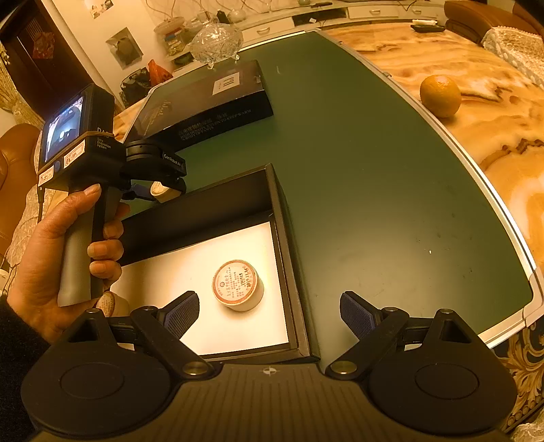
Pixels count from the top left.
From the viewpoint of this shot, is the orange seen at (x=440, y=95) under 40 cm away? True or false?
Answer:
true
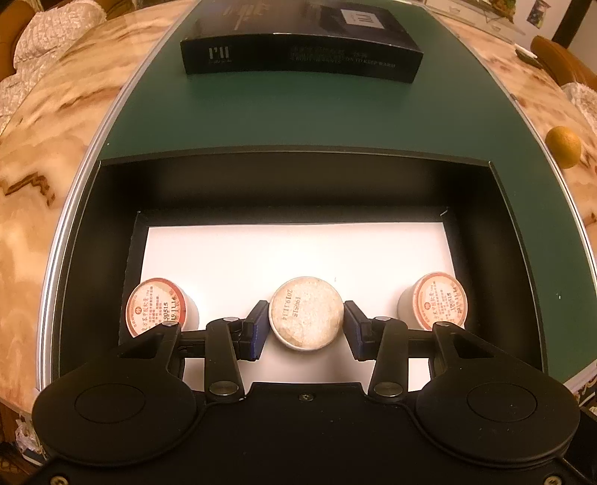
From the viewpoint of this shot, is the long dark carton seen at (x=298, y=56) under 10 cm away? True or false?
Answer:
false
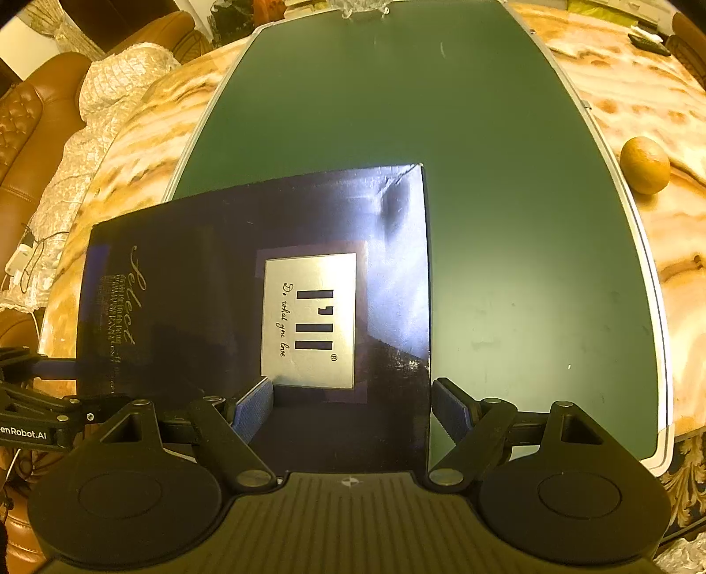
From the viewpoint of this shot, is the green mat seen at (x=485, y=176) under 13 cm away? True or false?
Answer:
false
